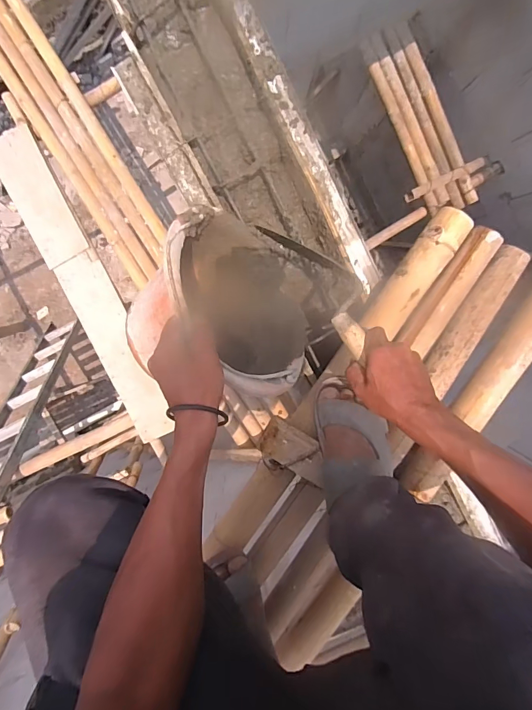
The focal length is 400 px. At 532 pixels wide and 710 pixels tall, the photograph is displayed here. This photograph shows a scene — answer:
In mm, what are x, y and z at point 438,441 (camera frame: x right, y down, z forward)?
(166, 84, 406)

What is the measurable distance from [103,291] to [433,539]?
2.213 meters

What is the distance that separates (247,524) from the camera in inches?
25.35

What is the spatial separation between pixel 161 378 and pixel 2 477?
97.17 inches

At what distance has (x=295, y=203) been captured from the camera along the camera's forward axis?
0.672 metres

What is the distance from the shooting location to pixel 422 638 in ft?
0.758

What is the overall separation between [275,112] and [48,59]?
202.4cm

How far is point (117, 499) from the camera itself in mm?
399

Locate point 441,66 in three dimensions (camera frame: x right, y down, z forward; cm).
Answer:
(89.1, -148.1, 209.6)

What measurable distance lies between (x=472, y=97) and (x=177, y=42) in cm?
206.2

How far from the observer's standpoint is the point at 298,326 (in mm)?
606

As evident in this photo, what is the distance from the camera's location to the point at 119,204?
199.1 cm

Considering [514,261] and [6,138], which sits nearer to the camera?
[514,261]

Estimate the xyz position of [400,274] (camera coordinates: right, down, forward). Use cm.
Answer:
(19.1, -11.7, 59.3)

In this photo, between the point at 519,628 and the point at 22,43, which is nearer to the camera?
the point at 519,628

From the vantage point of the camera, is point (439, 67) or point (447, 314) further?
point (439, 67)

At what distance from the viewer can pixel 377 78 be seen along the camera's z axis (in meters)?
2.039

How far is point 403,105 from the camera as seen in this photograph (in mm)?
2056

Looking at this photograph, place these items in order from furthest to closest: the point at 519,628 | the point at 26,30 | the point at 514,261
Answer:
the point at 26,30
the point at 514,261
the point at 519,628

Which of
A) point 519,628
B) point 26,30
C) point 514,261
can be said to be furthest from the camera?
point 26,30

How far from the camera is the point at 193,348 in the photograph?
0.388 meters

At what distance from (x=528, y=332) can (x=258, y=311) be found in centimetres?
39.6

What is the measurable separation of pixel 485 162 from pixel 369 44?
854 millimetres
